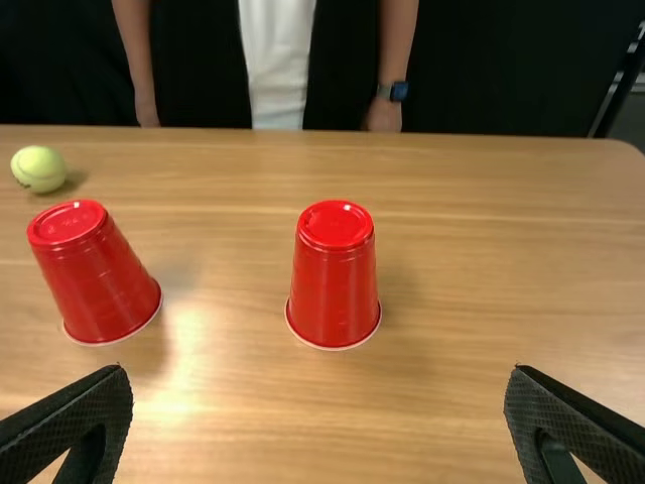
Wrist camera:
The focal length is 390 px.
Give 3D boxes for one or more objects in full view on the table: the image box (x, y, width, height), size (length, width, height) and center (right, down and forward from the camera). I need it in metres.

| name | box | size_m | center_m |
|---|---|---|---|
| red plastic cup | [285, 201, 96, 149] | [0.075, 0.073, 0.112] | [0.008, 0.037, 0.345] |

